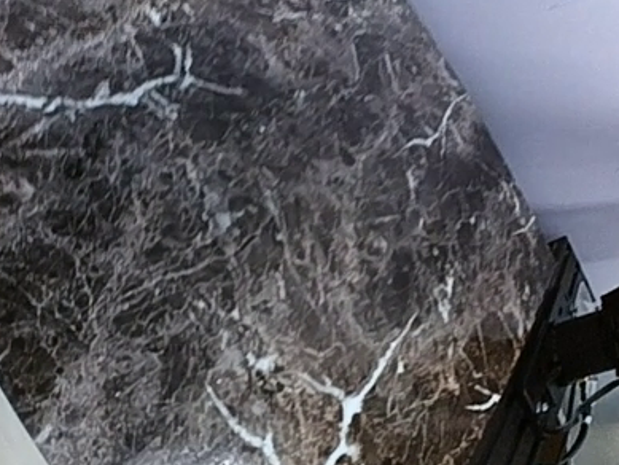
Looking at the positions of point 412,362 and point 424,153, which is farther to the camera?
point 424,153

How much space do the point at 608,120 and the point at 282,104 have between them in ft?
1.47

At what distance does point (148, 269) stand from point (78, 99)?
9.5 cm

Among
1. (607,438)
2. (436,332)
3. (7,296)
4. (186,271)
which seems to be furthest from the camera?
(607,438)

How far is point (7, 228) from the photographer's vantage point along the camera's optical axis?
209mm

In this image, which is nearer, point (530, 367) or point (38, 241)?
point (38, 241)

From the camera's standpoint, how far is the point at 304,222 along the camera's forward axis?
34.0cm

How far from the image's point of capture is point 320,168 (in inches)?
14.55

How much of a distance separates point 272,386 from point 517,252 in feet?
1.21

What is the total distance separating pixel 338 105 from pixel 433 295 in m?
0.16

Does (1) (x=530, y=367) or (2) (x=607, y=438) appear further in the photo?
(2) (x=607, y=438)

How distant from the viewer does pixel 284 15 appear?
1.343ft

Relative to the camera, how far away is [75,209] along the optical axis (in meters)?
0.23

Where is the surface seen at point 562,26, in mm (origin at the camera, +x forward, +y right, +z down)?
(581, 310, -242)

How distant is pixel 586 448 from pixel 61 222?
57.3 centimetres

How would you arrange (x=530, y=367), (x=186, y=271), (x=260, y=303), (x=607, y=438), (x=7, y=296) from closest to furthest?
1. (x=7, y=296)
2. (x=186, y=271)
3. (x=260, y=303)
4. (x=530, y=367)
5. (x=607, y=438)

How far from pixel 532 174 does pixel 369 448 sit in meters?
0.48

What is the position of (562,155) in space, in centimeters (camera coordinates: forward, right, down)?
(64.0, 32.2, -9.3)

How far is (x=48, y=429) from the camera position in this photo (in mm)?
193

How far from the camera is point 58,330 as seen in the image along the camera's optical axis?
0.693 feet

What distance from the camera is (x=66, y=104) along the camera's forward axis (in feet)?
0.82

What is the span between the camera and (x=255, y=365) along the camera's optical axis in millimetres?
277

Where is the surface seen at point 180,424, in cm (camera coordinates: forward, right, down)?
(23.5, -5.8, 8.8)
